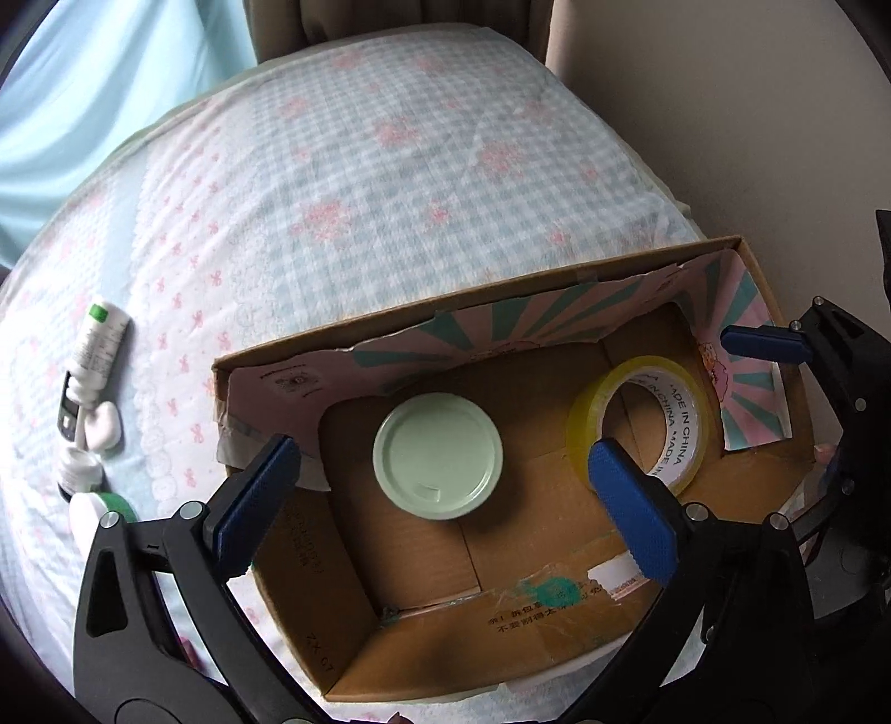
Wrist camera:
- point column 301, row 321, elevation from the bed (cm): 0
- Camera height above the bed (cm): 23
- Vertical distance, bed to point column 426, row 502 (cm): 4
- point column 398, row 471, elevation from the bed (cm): 4
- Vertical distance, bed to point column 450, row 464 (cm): 4
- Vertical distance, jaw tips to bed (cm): 9
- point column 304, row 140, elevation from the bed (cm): 0
